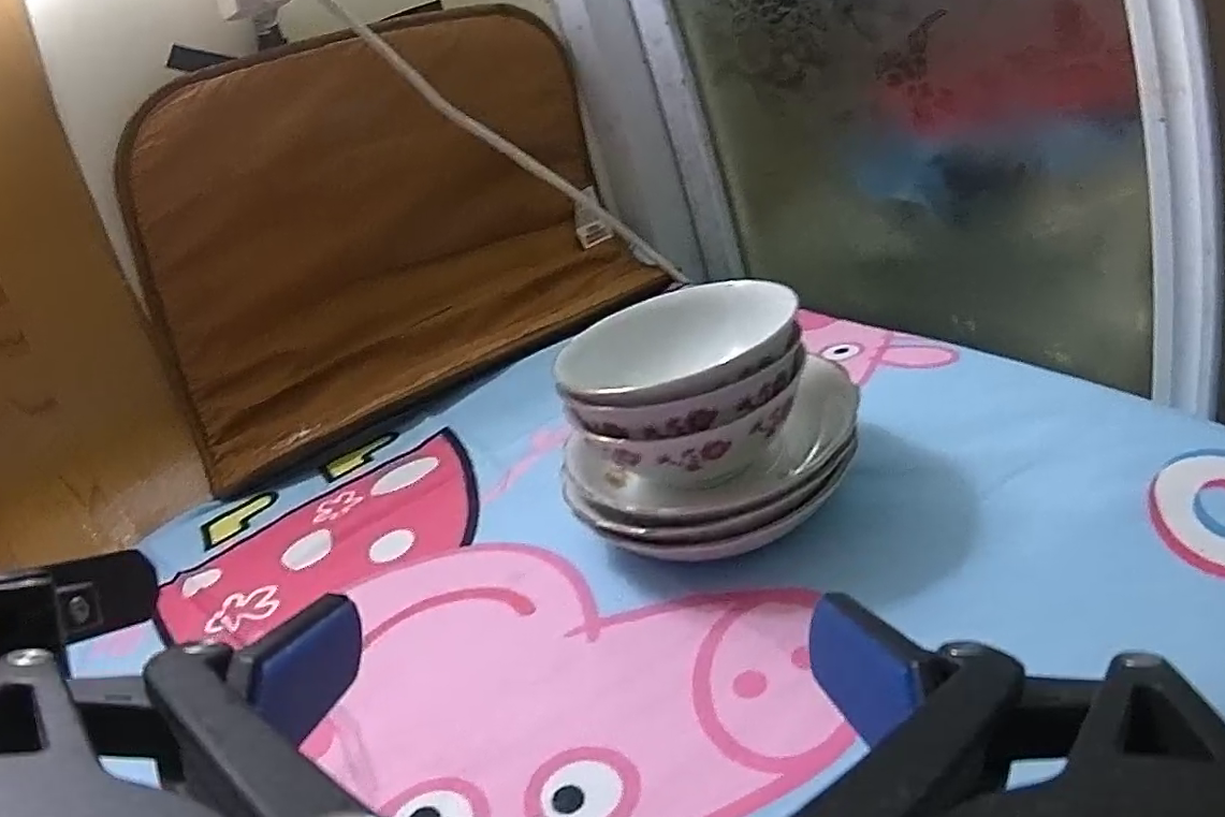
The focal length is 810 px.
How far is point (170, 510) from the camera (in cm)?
53.2
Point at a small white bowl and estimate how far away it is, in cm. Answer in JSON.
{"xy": [696, 339], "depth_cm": 31.6}
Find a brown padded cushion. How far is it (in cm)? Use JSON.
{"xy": [337, 251], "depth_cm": 56.7}
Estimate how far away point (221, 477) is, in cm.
53.2
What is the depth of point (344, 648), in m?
0.13
